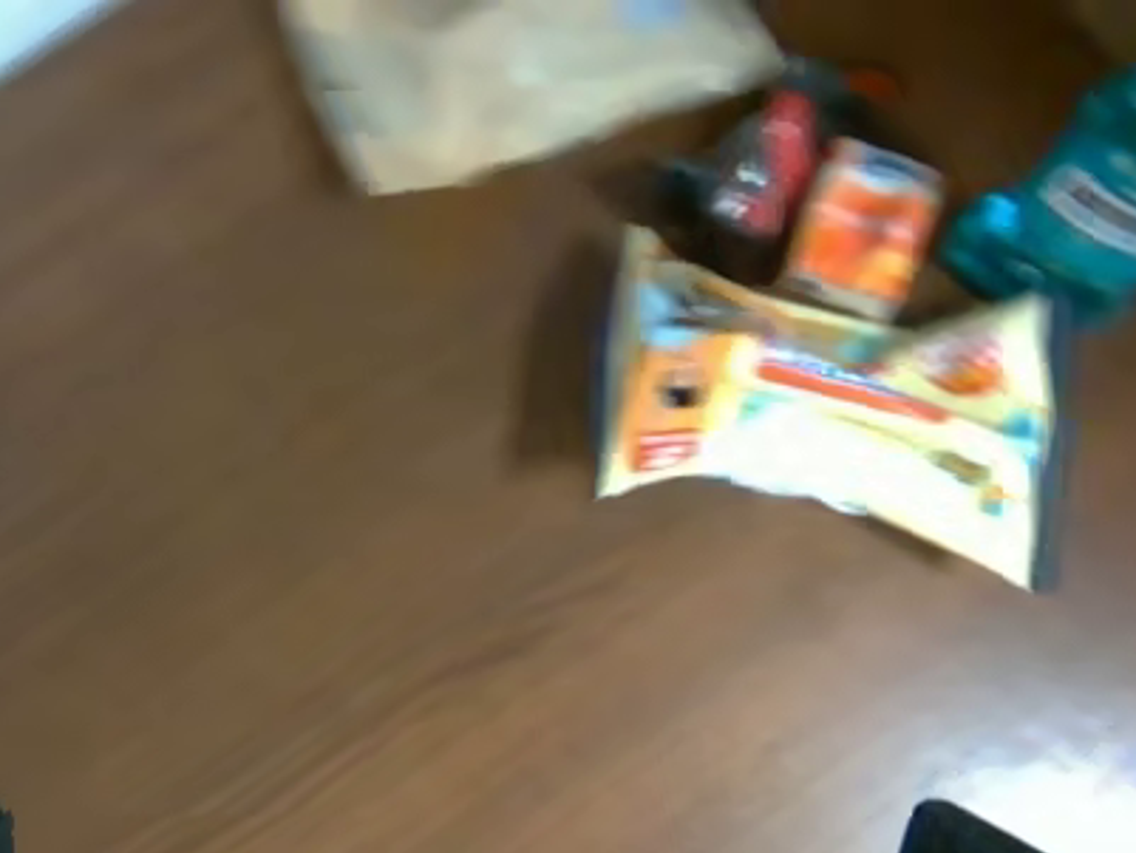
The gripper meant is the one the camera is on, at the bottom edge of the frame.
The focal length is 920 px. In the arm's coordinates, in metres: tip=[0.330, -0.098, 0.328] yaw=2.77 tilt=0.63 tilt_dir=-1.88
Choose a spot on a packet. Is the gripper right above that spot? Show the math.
Packet: at (783, 398)
Where the gripper would land: (490, 731)
Error right in the image ≈ 0.126 m
Error up in the image ≈ 0.140 m
Image right, in the arm's axes = (cos(yaw), sin(yaw)) = (cos(2.77), sin(2.77)) = (-0.932, 0.363)
Image up, in the arm's axes = (-sin(yaw), cos(yaw)) = (-0.363, -0.932)
Move = error right × image right + error up × image up = 0.126 × (-0.932, 0.363) + 0.140 × (-0.363, -0.932) = (-0.168, -0.085) m
Target = tip + move = (0.330, -0.098) + (-0.168, -0.085) = (0.162, -0.183) m
Distance to move = √((-0.168)² + (-0.085)²) = 0.188 m
Lined up (within 0.02 m)? 0.188 ≥ 0.02, so no
